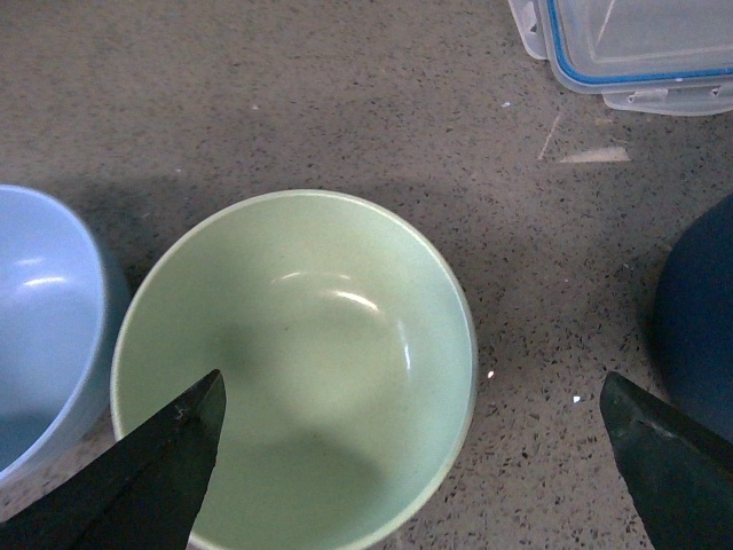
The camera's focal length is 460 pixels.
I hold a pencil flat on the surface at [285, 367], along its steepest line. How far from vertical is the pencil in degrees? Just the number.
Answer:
88
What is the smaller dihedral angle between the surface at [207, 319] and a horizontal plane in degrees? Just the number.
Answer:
84
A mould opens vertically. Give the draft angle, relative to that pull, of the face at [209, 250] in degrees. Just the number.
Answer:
17
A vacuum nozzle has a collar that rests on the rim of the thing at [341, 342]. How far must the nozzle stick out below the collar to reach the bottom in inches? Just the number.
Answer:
2.2
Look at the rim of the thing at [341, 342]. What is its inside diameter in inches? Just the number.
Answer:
4.5
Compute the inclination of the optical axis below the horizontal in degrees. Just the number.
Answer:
71
